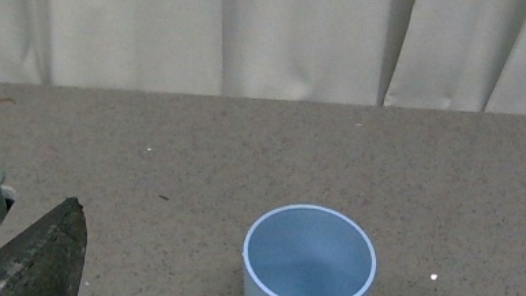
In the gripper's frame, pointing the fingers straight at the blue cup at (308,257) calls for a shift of 25 mm to the right and 204 mm down.
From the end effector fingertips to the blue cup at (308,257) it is 287 mm.
